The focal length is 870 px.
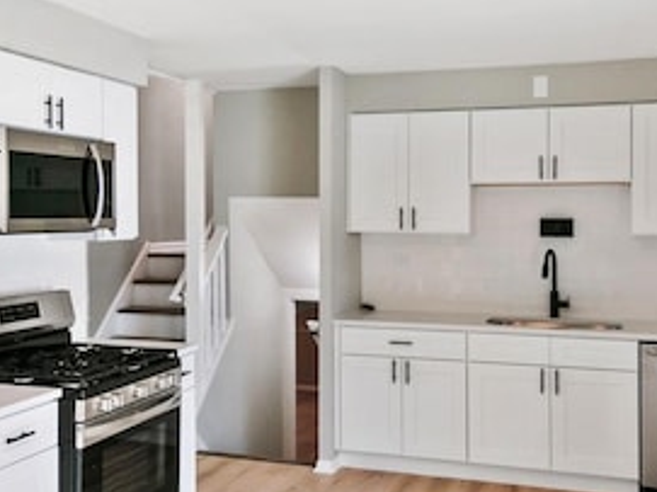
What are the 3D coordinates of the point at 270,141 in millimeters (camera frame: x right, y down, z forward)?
(-403, -714, 6029)

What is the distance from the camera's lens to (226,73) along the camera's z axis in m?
5.36

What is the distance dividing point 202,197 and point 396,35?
175 cm

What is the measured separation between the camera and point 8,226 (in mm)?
3310

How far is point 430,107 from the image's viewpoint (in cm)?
530

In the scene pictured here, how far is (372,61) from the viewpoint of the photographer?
5.02 metres

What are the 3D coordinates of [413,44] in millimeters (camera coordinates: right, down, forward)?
(437, -1034, 4534)

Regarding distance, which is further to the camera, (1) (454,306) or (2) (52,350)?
(1) (454,306)

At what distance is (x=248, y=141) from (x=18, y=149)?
9.17 feet

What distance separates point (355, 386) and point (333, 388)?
0.47 ft

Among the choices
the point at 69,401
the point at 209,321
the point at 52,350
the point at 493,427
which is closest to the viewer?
the point at 69,401

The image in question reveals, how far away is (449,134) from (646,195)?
46.2 inches

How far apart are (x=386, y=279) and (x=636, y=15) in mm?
2404

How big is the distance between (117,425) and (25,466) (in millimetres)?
467

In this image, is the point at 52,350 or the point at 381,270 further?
the point at 381,270

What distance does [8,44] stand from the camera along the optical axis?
337 centimetres

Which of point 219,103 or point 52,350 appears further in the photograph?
point 219,103

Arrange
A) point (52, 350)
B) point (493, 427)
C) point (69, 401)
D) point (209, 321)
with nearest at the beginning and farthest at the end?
point (69, 401) → point (52, 350) → point (493, 427) → point (209, 321)

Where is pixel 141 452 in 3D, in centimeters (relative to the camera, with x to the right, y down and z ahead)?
(-77, 85, 354)

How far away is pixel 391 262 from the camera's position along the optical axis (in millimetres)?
5698

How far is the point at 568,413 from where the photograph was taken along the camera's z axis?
15.6ft

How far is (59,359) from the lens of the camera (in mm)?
3623

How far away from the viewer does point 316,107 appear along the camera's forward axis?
19.4 feet
